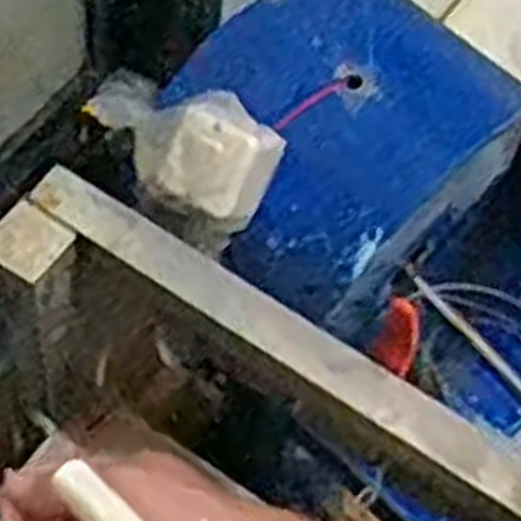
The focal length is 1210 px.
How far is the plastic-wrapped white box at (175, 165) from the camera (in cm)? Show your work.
Endpoints: (101, 83), (254, 215)
Physical span ≈ 13.0 cm
Span in pixels = sqrt((254 - 101)^2 + (215 - 83)^2) = 202 px
Distance from the camera = focal length * physical span / span in pixels = 1210 * 13.0 / 202 = 77.9 cm
